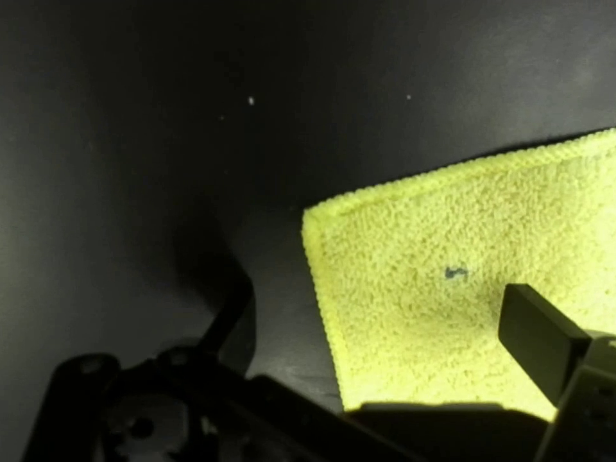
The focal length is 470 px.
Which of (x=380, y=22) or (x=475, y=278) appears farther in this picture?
(x=475, y=278)

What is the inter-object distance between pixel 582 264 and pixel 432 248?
5.7 cm

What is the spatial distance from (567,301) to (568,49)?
8.6 cm

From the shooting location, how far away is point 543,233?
16.2 centimetres

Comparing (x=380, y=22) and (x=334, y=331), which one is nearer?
(x=380, y=22)

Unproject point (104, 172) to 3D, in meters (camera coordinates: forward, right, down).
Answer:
(0.131, -0.057, -0.017)

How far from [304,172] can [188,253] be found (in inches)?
1.72

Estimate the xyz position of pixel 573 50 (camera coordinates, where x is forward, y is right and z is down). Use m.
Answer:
(0.143, 0.078, -0.053)

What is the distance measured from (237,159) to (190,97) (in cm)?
2.1

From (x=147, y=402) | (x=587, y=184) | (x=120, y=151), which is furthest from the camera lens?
(x=587, y=184)

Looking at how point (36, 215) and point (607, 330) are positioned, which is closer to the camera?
point (36, 215)

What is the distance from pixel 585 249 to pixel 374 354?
8.1 cm

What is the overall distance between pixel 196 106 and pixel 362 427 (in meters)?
0.093

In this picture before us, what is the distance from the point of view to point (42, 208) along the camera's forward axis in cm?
13.1

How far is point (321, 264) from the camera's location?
151 mm

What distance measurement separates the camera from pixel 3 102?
0.120 metres

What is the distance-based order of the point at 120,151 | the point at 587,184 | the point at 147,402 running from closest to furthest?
1. the point at 147,402
2. the point at 120,151
3. the point at 587,184

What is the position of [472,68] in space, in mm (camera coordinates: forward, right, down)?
(139, 48, -47)

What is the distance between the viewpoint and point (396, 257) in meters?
0.155

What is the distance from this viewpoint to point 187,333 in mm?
155

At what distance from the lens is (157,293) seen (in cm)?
14.7

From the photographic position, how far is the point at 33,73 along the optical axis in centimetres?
11.9

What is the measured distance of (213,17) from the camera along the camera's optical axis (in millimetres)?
122
